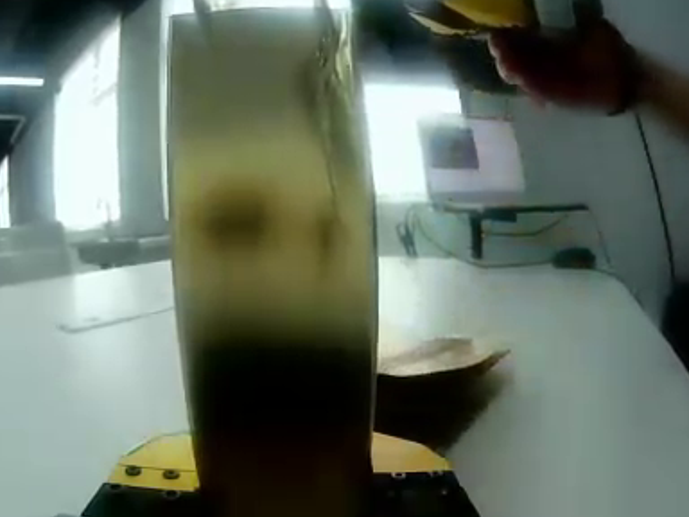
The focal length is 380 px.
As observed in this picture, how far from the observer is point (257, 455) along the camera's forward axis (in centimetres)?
6.7

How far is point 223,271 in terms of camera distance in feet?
0.211

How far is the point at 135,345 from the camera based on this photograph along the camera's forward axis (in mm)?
327

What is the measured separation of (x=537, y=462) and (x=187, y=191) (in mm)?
194

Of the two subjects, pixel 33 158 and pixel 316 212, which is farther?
pixel 33 158

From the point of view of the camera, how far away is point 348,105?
66 millimetres

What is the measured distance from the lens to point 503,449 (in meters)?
0.170

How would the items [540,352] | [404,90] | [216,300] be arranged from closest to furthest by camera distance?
[216,300]
[540,352]
[404,90]

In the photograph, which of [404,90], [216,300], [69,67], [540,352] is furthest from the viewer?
[69,67]

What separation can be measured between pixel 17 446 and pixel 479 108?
4.323 feet

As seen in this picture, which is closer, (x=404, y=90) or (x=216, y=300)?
(x=216, y=300)

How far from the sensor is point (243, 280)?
6.5cm

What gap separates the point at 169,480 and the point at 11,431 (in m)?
0.180

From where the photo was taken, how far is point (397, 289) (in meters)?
0.599

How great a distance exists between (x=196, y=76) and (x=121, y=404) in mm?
233

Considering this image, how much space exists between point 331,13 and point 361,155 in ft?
0.104

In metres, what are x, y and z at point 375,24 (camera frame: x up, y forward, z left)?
(0.675, 0.957, -0.123)

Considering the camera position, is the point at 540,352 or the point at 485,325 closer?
the point at 540,352

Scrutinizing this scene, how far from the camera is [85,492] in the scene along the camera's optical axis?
118 millimetres

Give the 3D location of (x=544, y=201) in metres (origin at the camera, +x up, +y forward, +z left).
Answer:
(0.192, 1.147, -0.682)

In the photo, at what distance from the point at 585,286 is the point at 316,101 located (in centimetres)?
66.7

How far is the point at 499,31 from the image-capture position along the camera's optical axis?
0.199m

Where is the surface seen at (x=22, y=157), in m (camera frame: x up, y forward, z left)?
(1.663, 4.058, 4.722)
